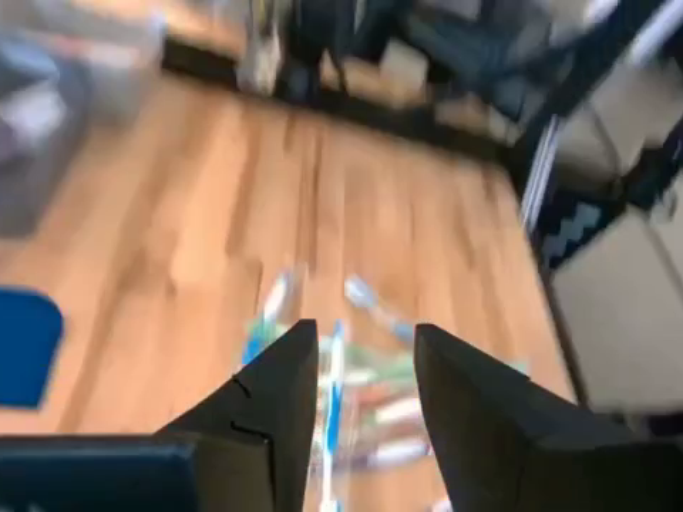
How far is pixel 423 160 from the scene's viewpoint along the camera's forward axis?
70.1 cm

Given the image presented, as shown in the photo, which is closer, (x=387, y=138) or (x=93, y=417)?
(x=93, y=417)

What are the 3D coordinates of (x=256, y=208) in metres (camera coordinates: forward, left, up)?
(0.530, 0.098, 0.055)

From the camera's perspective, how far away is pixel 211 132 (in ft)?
1.907

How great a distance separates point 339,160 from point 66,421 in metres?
0.443

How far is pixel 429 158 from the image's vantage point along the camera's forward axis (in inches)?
27.86

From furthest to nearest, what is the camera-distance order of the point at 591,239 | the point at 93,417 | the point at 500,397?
the point at 591,239
the point at 93,417
the point at 500,397

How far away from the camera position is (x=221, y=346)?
0.414 metres

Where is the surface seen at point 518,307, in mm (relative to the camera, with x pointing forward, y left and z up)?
(575, -218, -64)

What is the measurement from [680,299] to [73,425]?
248.9 cm

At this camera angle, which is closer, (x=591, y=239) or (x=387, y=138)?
(x=387, y=138)

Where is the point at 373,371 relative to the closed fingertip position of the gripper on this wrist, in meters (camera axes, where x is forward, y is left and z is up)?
(0.331, -0.024, -0.091)

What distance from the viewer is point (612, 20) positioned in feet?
1.831

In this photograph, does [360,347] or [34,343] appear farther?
[360,347]

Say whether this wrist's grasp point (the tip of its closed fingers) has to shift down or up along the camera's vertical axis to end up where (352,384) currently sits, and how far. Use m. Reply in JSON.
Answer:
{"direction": "down", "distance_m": 0.098}

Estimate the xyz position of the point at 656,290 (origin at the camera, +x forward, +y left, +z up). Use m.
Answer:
(2.102, -1.414, -0.157)

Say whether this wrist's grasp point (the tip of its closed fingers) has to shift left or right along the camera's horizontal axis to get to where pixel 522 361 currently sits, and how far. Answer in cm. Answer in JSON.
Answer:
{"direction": "right", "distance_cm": 19.7}

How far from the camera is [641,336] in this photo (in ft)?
6.205

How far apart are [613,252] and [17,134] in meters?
2.355

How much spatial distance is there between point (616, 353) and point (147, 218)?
6.146ft

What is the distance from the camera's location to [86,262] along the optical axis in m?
0.418

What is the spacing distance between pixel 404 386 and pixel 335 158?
328 millimetres

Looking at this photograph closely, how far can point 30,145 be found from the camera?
1.441 feet

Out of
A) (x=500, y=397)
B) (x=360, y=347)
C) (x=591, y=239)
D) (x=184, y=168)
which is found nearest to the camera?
(x=500, y=397)

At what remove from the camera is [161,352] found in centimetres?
39.2

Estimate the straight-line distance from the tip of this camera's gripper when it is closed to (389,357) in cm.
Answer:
36.5

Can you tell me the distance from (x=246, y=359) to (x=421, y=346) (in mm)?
335
